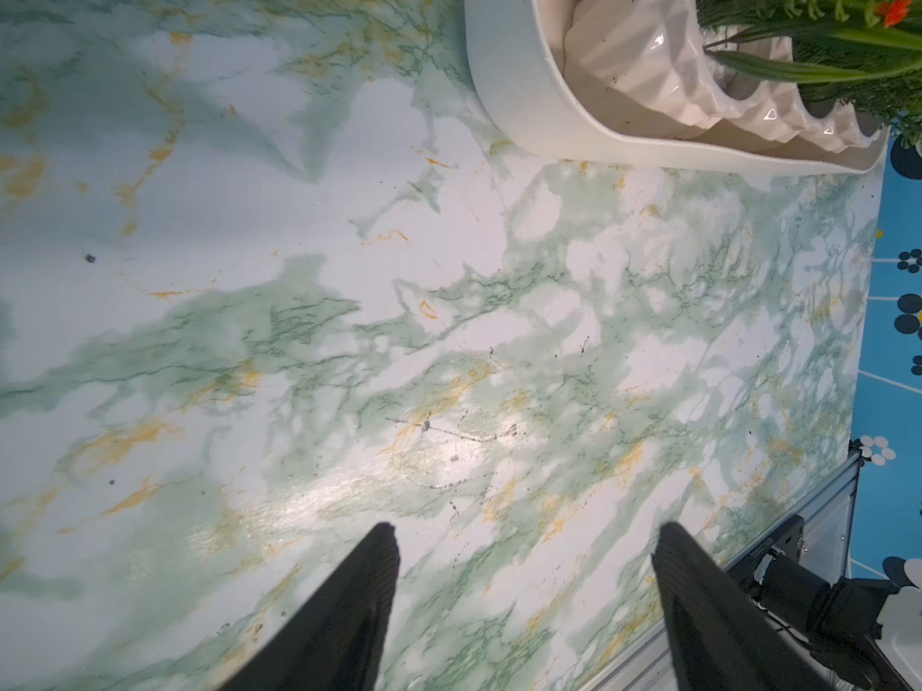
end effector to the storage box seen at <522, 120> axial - 0.14 m
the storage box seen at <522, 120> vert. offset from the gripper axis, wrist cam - up by 0.09 m
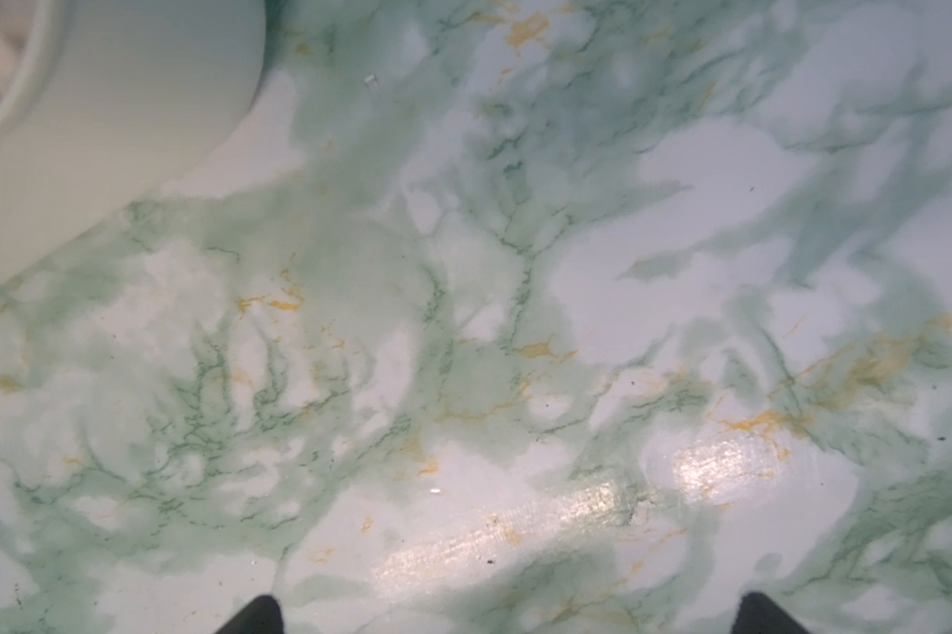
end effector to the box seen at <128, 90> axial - 0.06 m
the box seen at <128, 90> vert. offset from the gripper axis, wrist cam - up by 0.09 m
